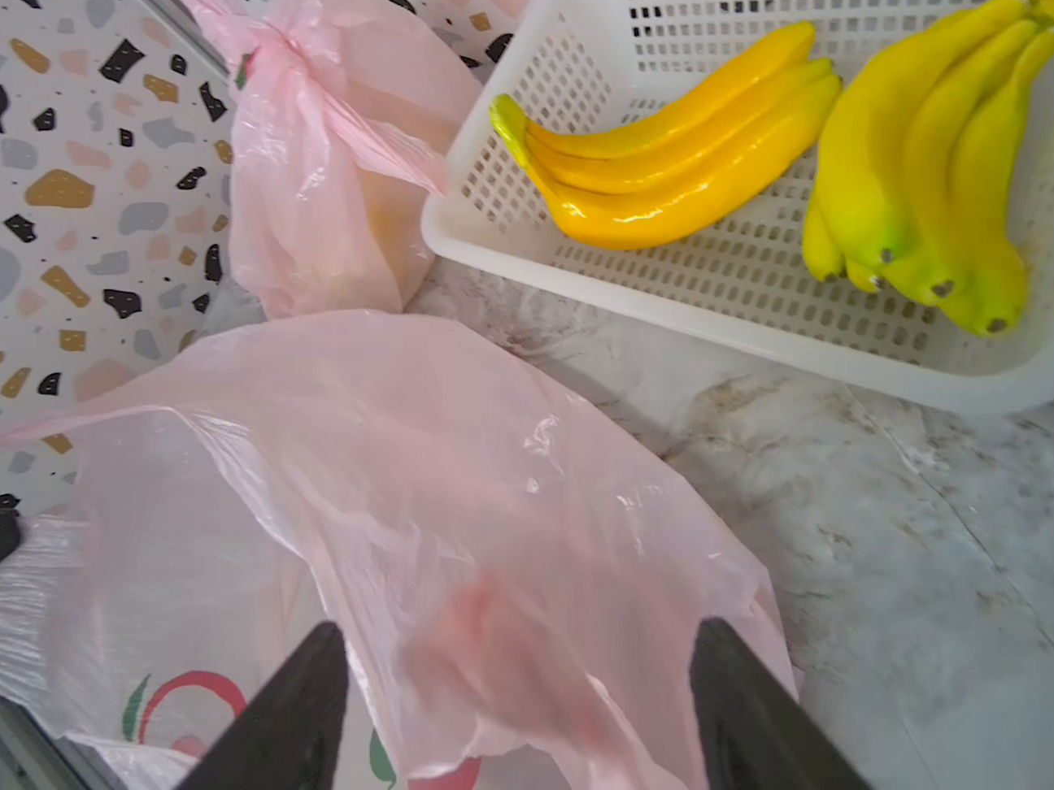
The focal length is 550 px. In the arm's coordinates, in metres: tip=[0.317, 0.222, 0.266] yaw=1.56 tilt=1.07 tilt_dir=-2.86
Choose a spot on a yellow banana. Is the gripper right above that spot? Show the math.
Yellow banana: at (785, 45)
Going straight down, the gripper lands at: (740, 674)
Gap right in the image: about 0.100 m
Gap up in the image: about 0.324 m
Image right, in the arm's axes = (cos(yaw), sin(yaw)) = (cos(1.56), sin(1.56)) = (0.011, 1.000)
Image up, in the arm's axes = (-sin(yaw), cos(yaw)) = (-1.000, 0.011)
Move = gap right * image right + gap up * image up = 0.100 * (0.011, 1.000) + 0.324 * (-1.000, 0.011) = (-0.323, 0.104) m
New position = tip + move = (0.317, 0.222) + (-0.323, 0.104) = (-0.006, 0.326) m
Distance to move = sqrt((-0.323)^2 + 0.104^2) = 0.339 m
Lined up (within 0.02 m)? 0.339 >= 0.02, so no
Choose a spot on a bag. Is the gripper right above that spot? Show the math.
Bag: at (356, 95)
Going straight down, the gripper lands at: (740, 674)
Gap right in the image: about -0.184 m
Gap up in the image: about 0.345 m
Image right, in the arm's axes = (cos(yaw), sin(yaw)) = (cos(1.56), sin(1.56)) = (0.011, 1.000)
Image up, in the arm's axes = (-sin(yaw), cos(yaw)) = (-1.000, 0.011)
Move = gap right * image right + gap up * image up = -0.184 * (0.011, 1.000) + 0.345 * (-1.000, 0.011) = (-0.347, -0.180) m
New position = tip + move = (0.317, 0.222) + (-0.347, -0.180) = (-0.030, 0.042) m
Distance to move = sqrt((-0.347)^2 + (-0.180)^2) = 0.391 m
Lined up (within 0.02 m)? 0.391 >= 0.02, so no
